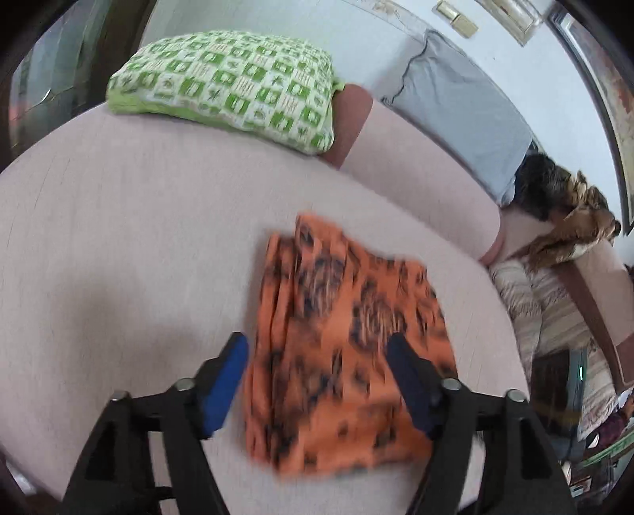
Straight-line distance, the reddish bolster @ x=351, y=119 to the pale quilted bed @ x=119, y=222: 53.7 cm.
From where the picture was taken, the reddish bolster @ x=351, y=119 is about 51.0 cm away.
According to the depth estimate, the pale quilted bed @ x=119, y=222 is 19.9 cm from the camera.
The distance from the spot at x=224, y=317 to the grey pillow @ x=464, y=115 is 83.4 cm.
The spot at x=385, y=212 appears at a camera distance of 53.8 cm.
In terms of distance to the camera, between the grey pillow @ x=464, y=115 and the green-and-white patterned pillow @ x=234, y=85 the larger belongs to the grey pillow.
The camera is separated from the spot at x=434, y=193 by 59.7 cm.
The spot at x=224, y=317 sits 19.8 cm from the camera.
